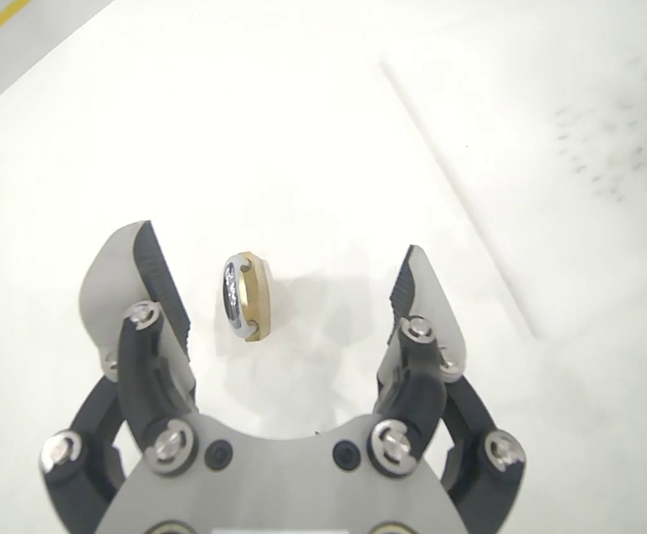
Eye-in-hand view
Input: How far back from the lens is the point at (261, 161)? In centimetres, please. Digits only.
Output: 18.7
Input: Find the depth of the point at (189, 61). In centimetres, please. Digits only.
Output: 19.3
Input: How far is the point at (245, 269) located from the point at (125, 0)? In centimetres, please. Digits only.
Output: 24.5
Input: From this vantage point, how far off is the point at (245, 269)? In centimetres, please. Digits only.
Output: 14.3
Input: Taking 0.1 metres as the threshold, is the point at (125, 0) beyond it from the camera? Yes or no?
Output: Yes.
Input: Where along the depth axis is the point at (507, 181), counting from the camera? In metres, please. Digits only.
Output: 0.187
